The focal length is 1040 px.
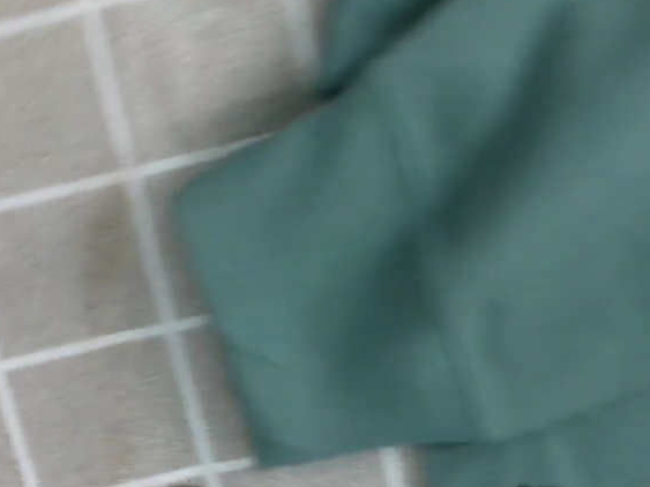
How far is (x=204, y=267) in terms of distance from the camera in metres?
0.250

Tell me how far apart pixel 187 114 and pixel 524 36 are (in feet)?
0.268

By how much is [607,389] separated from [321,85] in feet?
0.338

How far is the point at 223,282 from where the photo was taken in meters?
0.253

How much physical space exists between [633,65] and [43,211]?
14.6 centimetres

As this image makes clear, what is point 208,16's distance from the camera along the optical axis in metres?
0.249

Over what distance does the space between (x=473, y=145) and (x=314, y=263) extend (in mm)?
47

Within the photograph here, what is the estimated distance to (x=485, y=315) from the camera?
0.257 m

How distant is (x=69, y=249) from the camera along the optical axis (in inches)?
10.32

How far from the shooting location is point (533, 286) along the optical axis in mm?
255

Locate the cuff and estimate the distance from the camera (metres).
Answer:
[315, 313], 0.256 metres

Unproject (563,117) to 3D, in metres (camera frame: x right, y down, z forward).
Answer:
(0.056, -0.030, 0.247)

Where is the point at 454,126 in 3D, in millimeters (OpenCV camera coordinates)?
(31, -28, 248)

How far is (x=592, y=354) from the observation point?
0.257 meters

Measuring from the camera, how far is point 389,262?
25.2 centimetres
